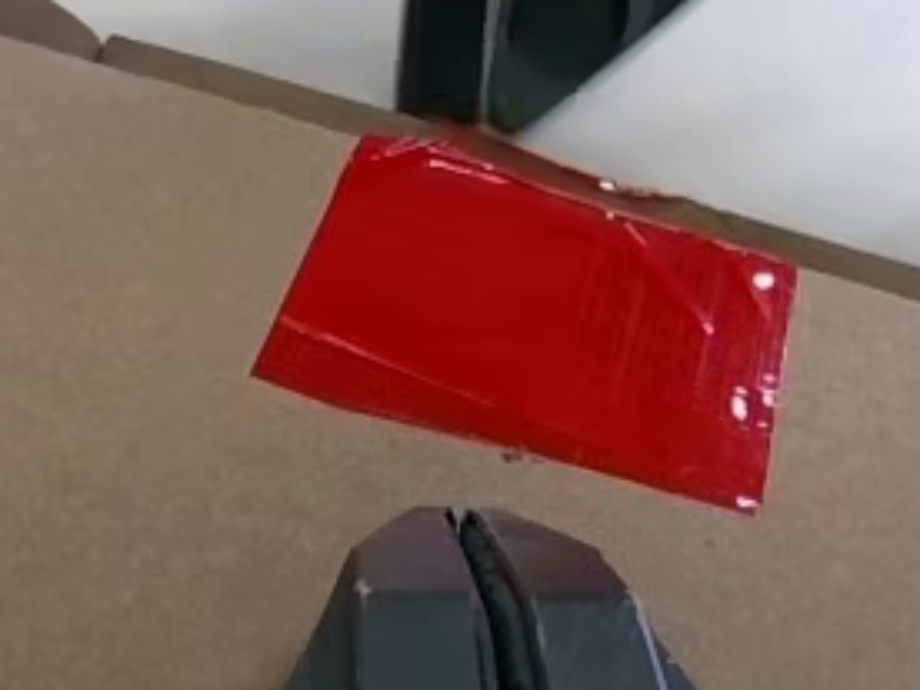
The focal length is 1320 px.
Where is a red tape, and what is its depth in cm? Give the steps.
Location: (531, 318)
Endpoints: (309, 253), (780, 375)
Apparent size = √((780 − 309)² + (375 − 253)²) = 487 px
Real size ≈ 4.4 cm
Depth = focal length × real size / apparent size = 1320 × 4.4 / 487 = 11.9 cm
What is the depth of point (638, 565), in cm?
10.8
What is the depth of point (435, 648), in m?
0.071
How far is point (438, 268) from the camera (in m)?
0.122
